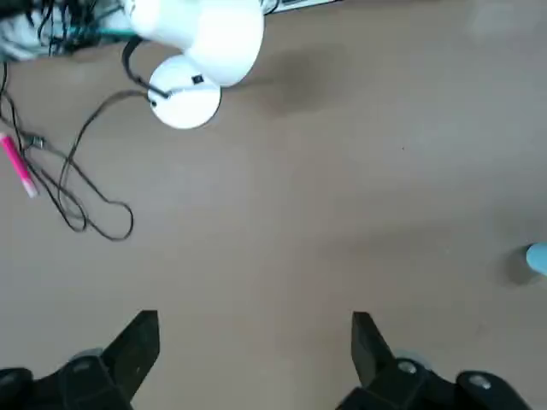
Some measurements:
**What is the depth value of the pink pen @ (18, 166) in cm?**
approx. 64.9 cm

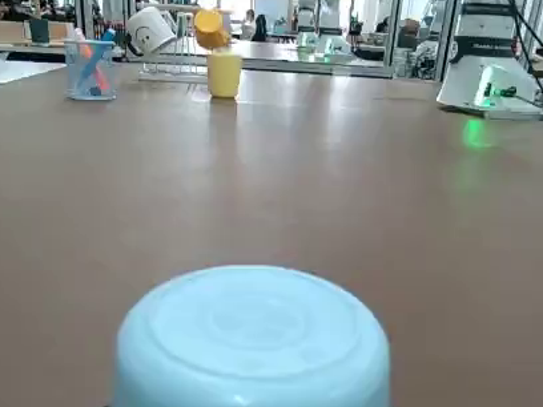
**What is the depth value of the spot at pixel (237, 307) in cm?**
approx. 11.2 cm

